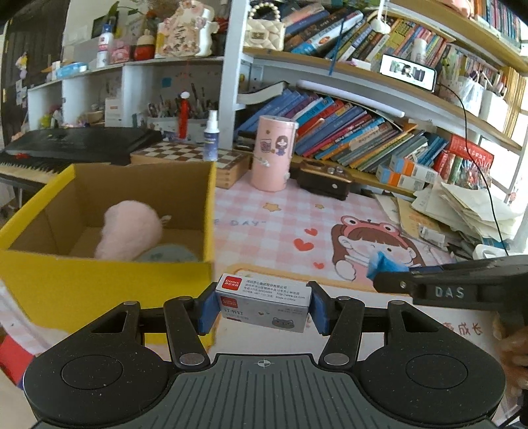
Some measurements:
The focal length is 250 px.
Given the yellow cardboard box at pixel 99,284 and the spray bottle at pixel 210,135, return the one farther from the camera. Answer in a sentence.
Depth comparison of the yellow cardboard box at pixel 99,284 and the spray bottle at pixel 210,135: the farther is the spray bottle.
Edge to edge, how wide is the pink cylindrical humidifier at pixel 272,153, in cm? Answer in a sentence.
The real width of the pink cylindrical humidifier at pixel 272,153 is roughly 8.4 cm.
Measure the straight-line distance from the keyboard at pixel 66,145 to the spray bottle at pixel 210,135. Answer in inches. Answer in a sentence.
The 3D distance between the keyboard at pixel 66,145 and the spray bottle at pixel 210,135 comes to 22.3 in.
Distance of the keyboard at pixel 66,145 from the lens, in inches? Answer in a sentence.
The keyboard at pixel 66,145 lies at roughly 23.3 in from the camera.
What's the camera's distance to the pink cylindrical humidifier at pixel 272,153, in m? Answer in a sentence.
The distance from the camera to the pink cylindrical humidifier at pixel 272,153 is 0.501 m.
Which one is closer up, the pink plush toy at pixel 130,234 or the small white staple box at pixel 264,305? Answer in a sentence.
From the camera's viewpoint, the closer of the pink plush toy at pixel 130,234 and the small white staple box at pixel 264,305 is the small white staple box.
